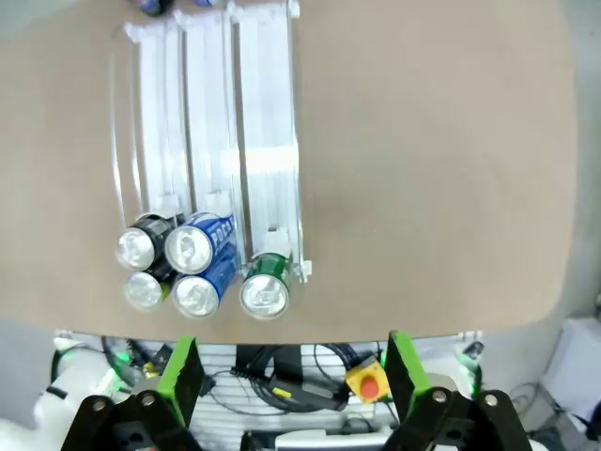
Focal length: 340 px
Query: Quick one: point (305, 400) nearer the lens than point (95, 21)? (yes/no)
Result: no
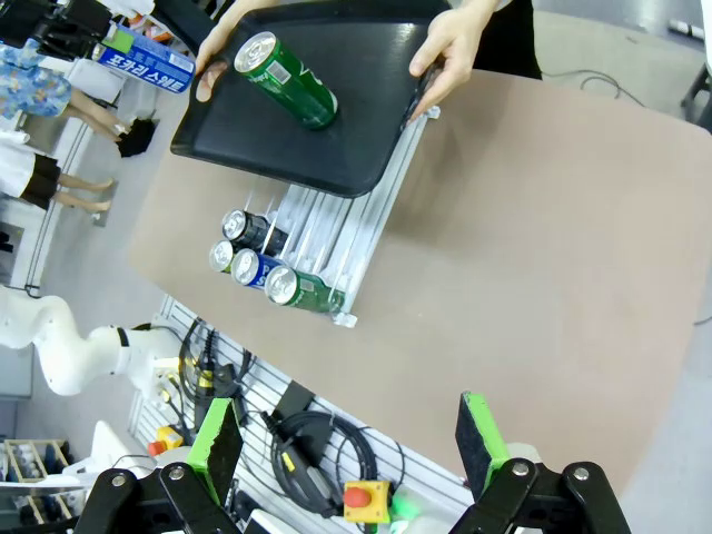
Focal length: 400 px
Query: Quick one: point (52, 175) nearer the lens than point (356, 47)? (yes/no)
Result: no
